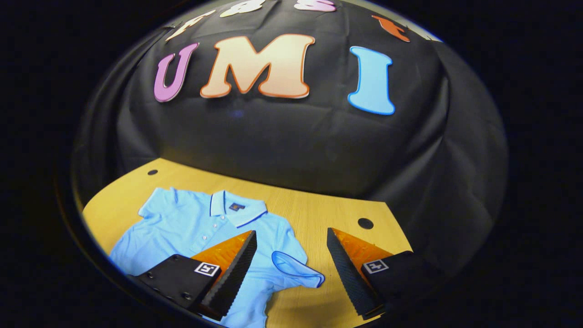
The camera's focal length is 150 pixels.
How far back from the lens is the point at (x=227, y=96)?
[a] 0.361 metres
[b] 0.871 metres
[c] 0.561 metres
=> [a]
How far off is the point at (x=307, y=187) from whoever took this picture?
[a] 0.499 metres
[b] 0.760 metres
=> [a]
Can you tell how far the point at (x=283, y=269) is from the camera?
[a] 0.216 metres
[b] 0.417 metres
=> [a]
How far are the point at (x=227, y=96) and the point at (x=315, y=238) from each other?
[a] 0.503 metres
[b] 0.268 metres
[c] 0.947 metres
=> [a]
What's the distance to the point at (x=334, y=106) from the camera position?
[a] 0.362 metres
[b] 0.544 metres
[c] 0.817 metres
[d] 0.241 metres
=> [a]
